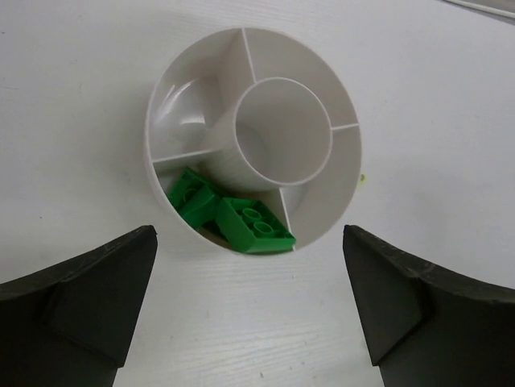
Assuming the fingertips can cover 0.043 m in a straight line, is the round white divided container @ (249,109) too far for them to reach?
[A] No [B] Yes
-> [B]
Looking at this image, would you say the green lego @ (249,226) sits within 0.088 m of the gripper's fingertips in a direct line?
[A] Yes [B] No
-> [A]
